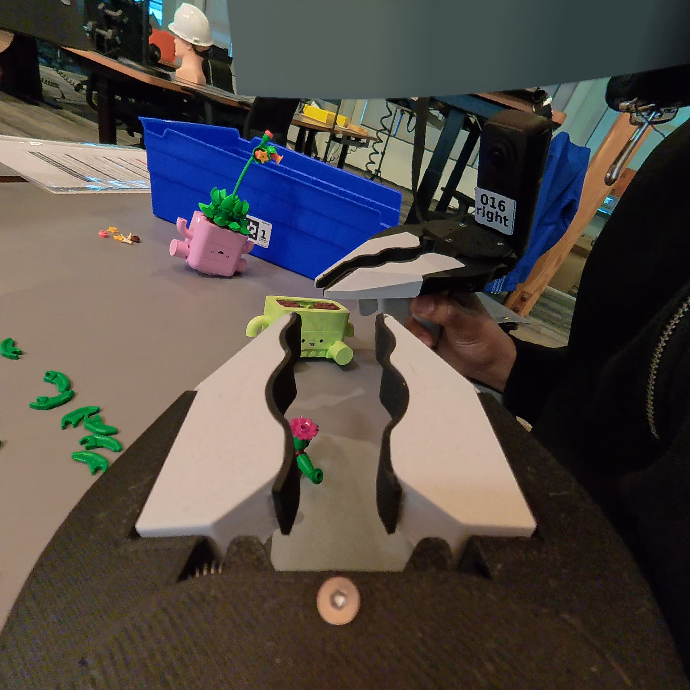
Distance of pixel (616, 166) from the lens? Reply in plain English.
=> It's roughly 228.4 cm from the lens.
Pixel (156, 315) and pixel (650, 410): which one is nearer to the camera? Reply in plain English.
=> Pixel (650, 410) sits closer.
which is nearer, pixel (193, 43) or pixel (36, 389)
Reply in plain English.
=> That's pixel (36, 389).
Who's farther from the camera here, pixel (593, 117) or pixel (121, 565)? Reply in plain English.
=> Pixel (593, 117) is deeper.
